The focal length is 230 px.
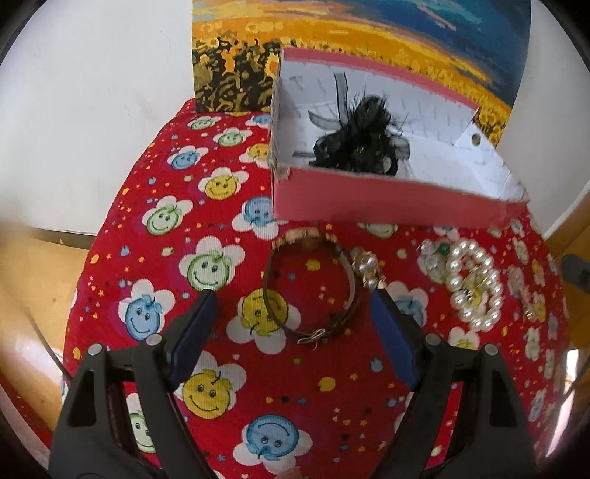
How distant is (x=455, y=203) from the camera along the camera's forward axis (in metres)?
0.135

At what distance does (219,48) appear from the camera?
19.0 centimetres

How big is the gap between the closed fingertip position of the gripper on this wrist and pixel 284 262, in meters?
0.020

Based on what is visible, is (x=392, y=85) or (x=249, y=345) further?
(x=392, y=85)

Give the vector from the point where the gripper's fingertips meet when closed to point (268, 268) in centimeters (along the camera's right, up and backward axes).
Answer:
(-1.3, 1.5, -0.1)

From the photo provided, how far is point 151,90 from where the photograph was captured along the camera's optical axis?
260 mm

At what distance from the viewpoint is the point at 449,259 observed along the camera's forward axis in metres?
0.136

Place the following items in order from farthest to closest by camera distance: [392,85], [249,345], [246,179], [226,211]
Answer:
[392,85]
[246,179]
[226,211]
[249,345]

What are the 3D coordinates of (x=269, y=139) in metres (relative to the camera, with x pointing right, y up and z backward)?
(-0.014, 0.060, -0.134)

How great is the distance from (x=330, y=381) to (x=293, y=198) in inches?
4.25

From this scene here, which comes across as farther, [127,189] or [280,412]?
[127,189]

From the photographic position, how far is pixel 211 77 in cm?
21.8

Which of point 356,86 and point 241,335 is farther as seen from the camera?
point 356,86

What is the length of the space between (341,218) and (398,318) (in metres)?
0.085

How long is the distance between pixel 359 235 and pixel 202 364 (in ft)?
0.427

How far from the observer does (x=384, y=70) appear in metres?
0.189

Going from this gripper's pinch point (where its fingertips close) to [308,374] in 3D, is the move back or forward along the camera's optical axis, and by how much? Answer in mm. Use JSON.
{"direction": "back", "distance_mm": 27}

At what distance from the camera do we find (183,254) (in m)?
0.135

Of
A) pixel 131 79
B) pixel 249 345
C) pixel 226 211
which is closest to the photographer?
pixel 249 345

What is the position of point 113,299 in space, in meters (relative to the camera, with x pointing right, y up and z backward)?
(-0.116, -0.042, -0.110)

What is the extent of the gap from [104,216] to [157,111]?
0.437 metres

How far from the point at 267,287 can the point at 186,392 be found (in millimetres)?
78

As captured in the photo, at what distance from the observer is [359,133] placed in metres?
0.140

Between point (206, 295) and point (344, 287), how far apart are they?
0.080m

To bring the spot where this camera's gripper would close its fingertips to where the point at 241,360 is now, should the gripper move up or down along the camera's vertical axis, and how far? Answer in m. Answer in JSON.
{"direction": "down", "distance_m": 0.032}

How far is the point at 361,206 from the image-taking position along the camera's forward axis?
14.2 centimetres

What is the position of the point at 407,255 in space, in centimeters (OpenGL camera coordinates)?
(8.4, -1.5, -14.8)
